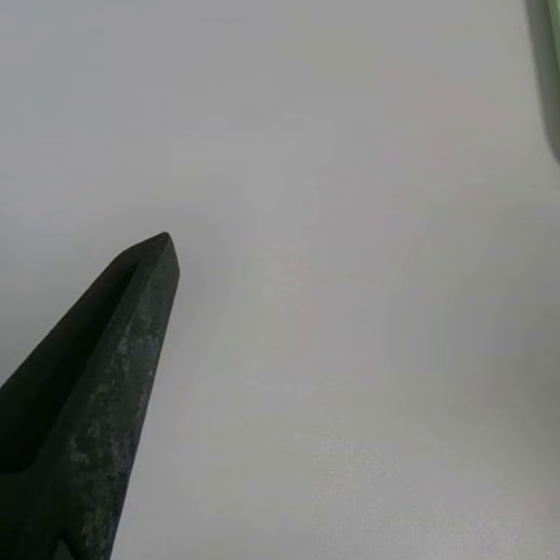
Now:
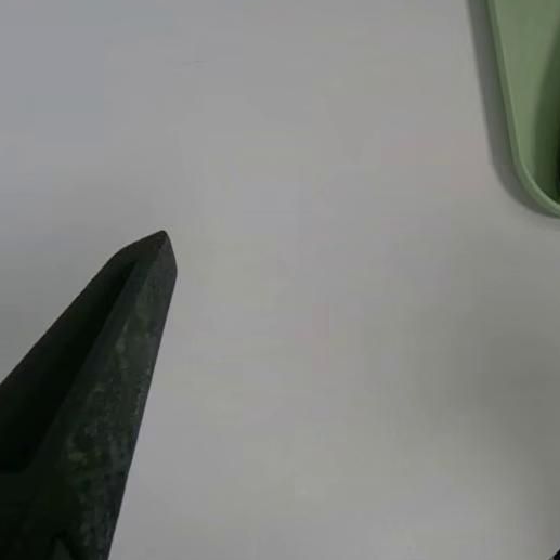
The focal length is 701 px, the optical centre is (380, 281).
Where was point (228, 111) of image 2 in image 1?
[267, 75]
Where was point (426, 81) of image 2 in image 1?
[476, 50]
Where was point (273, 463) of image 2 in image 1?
[308, 452]
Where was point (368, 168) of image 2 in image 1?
[415, 139]
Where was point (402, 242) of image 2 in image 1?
[450, 218]
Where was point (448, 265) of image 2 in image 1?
[500, 245]
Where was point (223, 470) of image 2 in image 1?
[254, 458]
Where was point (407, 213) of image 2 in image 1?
[456, 188]
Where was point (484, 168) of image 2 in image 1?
[538, 143]
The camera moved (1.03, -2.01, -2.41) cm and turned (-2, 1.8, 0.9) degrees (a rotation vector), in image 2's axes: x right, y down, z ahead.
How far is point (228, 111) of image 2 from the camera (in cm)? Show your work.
Same point in image 1: (267, 75)
Lens distortion: small
With the camera's turn undone = (267, 75) rotated by (2, -1.8, -0.9) degrees = (239, 49)
Disparity in y = 49 - 111 = -62 px
Pixels from centre = 49 - 281 = -232 px
Depth = (focal length * move down - pixels from centre * move ahead) / disparity = (701 * (-2.01) - (-232) * (-2.41)) / (-62) = (-1409.01 - 559.12) / (-62) = -1968.13 / (-62) = 31.7 cm
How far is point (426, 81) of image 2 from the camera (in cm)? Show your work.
Same point in image 1: (476, 50)
Lens distortion: small
With the camera's turn undone = (476, 50) rotated by (2, -1.8, -0.9) degrees = (451, 22)
Disparity in y = 22 - 81 = -59 px
Pixels from centre = 22 - 281 = -259 px
Depth = (focal length * move down - pixels from centre * move ahead) / disparity = (701 * (-2.01) - (-259) * (-2.41)) / (-59) = (-1409.01 - 624.19) / (-59) = -2033.2 / (-59) = 34.5 cm
